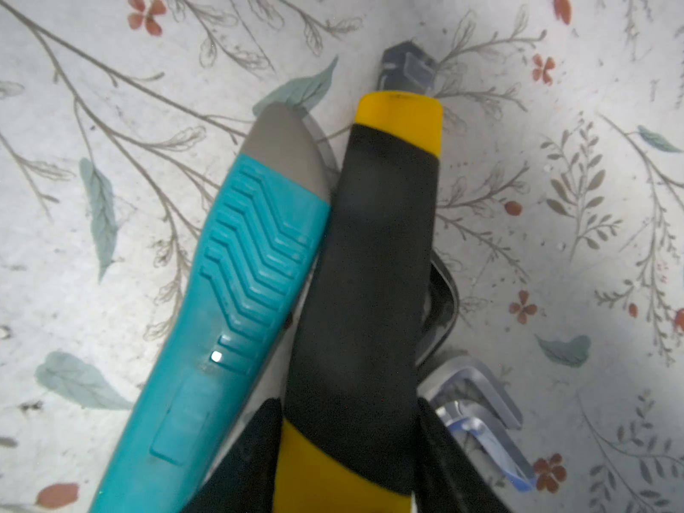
Now find how far pixel <119, 345> is from pixel <497, 464>. [inches] Digits only.
5.8
Range to pixel <14, 203> (inches)? Digits only.
3.4
Can you tell how far pixel <468, 281> is from the camera (inches)? Digits only.
4.5
Which is nearest the camera out of pixel <139, 142> and pixel <497, 464>?
pixel <139, 142>
Work out how far pixel <60, 264> is from the camera's viewpoint. [inches] Digits only.
3.5
Find the distance between pixel <119, 345> and the camera. [inches] Digits only.
3.7
Tell me how far it is between pixel <266, 249> and pixel <139, 142>. [inches] Digits only.
2.1
For this image, determine the depth of pixel <266, 249>. [inches] Digits only.
3.3
